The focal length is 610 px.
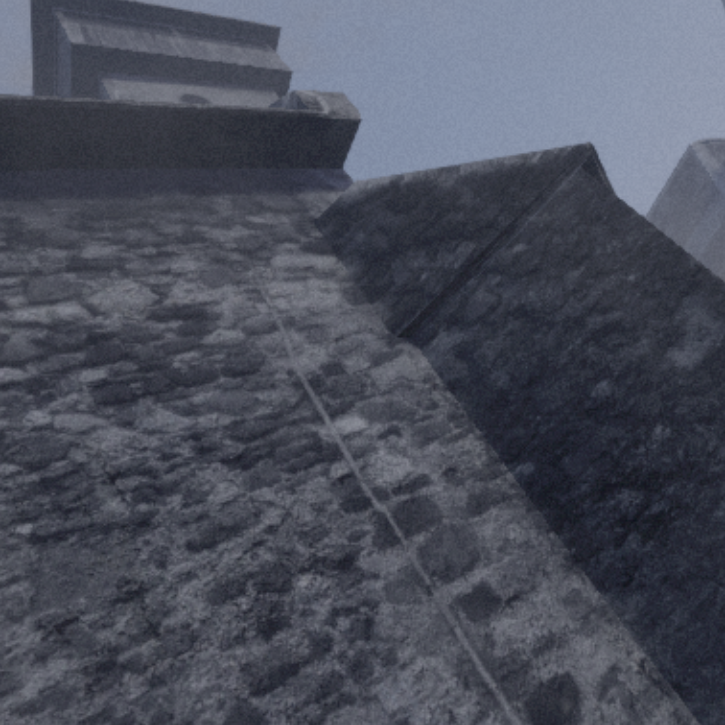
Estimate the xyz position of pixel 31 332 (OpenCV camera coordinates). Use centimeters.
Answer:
(-165, -18, 339)

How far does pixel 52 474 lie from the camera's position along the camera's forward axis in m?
2.89

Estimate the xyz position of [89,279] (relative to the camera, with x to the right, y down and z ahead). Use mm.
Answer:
(-1541, -507, 3751)

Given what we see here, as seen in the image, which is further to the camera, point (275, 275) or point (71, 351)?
point (275, 275)

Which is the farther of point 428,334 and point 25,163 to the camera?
point 25,163

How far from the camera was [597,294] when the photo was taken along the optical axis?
3312 mm

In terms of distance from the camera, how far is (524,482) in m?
3.41

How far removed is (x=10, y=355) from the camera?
3262mm

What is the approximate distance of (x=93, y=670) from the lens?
242 centimetres

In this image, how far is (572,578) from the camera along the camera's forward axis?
3.09 m

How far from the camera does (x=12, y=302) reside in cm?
350

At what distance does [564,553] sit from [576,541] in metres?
0.08

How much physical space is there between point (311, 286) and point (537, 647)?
99.3 inches

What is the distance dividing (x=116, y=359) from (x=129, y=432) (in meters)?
0.48

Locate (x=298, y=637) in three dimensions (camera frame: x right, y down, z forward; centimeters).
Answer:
(-23, 107, 263)

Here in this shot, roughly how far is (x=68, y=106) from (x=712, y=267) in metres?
14.8

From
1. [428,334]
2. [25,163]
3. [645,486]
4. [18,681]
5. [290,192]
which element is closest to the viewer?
[18,681]

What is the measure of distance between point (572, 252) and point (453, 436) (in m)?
1.28

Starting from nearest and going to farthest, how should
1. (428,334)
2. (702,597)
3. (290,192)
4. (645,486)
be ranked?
(702,597) → (645,486) → (428,334) → (290,192)

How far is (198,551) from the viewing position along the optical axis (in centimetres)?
279

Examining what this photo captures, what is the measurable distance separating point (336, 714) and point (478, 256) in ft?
8.29

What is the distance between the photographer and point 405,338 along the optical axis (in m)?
4.05
